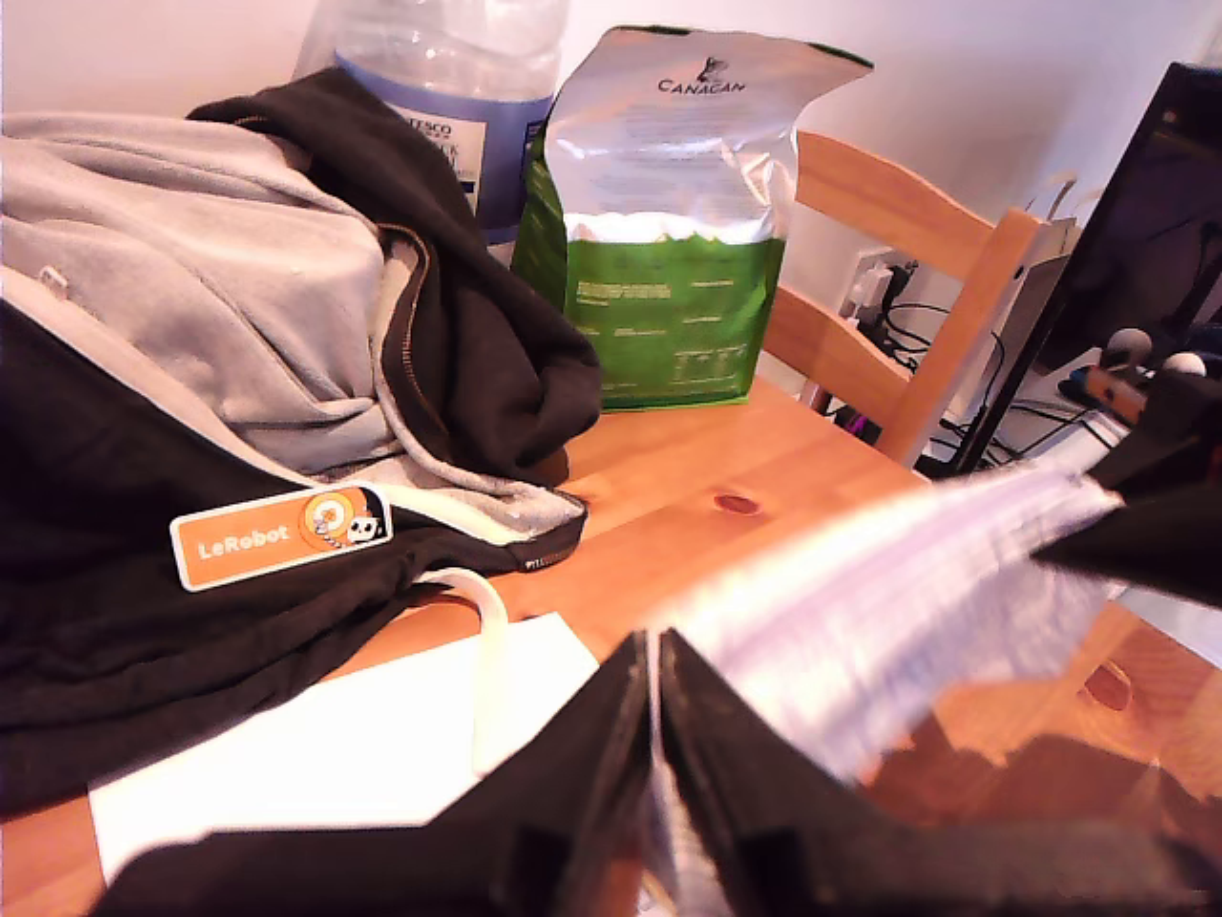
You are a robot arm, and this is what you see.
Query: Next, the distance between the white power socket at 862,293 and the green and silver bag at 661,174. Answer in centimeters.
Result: 95.8
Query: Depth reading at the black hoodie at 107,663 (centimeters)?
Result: 35.1
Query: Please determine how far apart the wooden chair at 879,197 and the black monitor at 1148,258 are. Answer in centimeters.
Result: 57.9
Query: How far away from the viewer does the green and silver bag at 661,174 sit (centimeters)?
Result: 56.1
